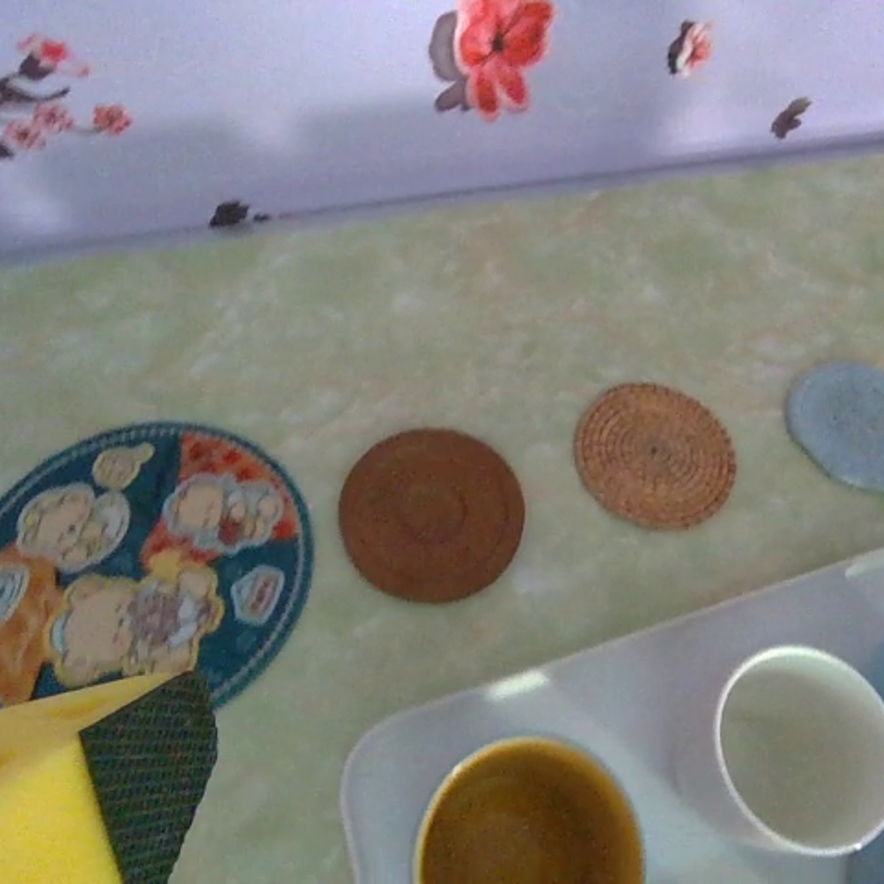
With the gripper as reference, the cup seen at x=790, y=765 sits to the right.
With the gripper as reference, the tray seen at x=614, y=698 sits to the right.
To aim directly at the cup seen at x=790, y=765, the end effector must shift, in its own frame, down.
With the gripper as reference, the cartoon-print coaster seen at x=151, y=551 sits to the left.
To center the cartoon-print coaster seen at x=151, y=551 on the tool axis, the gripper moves 22.8 cm left and 17.6 cm down.
